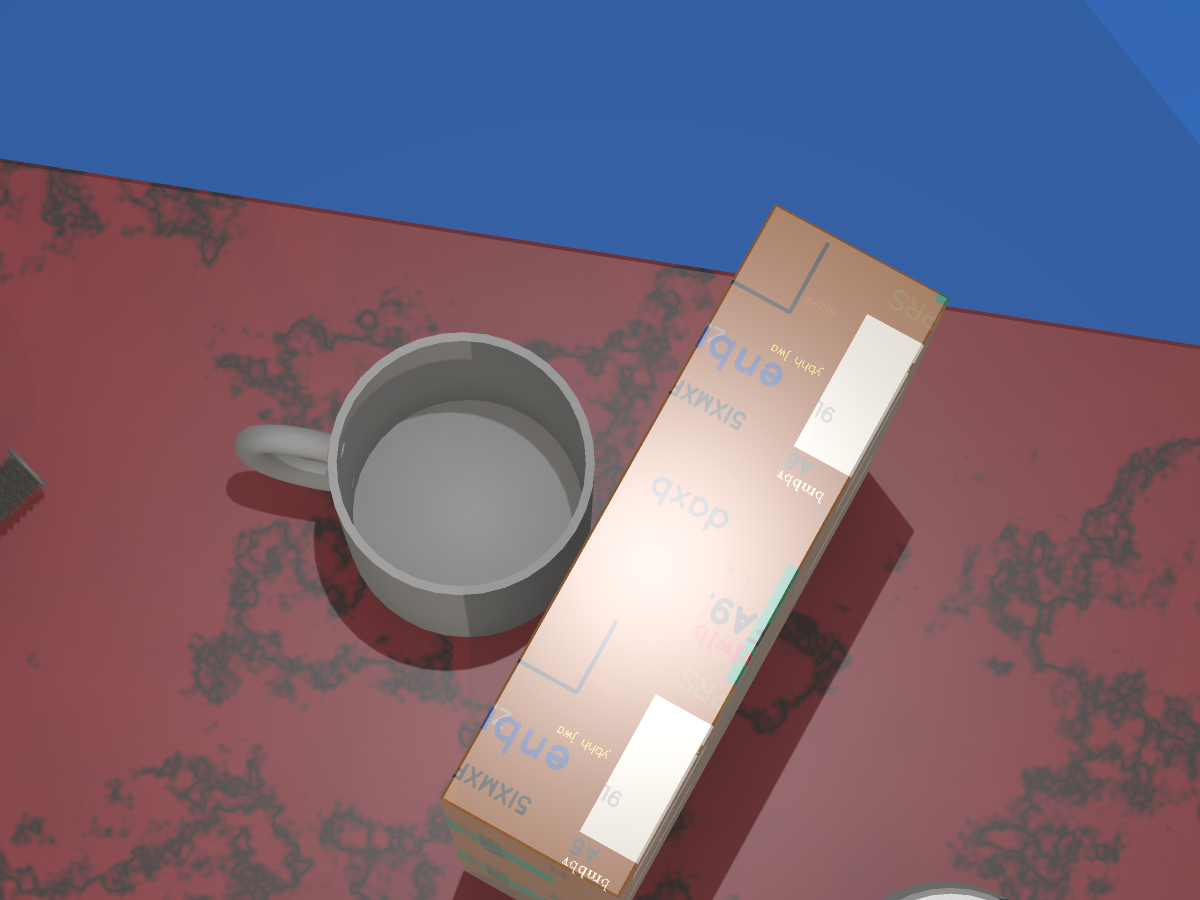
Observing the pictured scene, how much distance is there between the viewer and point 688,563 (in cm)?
107.6

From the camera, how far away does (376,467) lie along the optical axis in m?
1.37

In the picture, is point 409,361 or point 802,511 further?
point 409,361

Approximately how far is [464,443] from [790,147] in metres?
0.74

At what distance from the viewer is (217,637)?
1361 mm

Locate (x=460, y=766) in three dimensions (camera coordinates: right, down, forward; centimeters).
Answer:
(-3.9, 8.9, 106.5)

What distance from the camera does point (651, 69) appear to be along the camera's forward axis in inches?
82.03

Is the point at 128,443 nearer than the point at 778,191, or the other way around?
the point at 128,443

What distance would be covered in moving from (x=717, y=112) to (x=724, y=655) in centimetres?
103.8

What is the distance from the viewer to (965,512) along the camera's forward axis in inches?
54.03

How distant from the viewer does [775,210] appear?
1.09m

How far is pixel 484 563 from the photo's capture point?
136.3cm

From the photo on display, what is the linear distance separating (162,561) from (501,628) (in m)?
0.13

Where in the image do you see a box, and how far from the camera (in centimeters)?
[690,569], 107.6 centimeters

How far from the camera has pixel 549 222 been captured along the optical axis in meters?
2.07

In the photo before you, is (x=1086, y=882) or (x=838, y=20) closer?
(x=1086, y=882)

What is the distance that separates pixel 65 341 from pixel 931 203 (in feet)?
2.60

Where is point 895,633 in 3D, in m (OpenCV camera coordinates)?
(0.107, 0.066, 1.364)
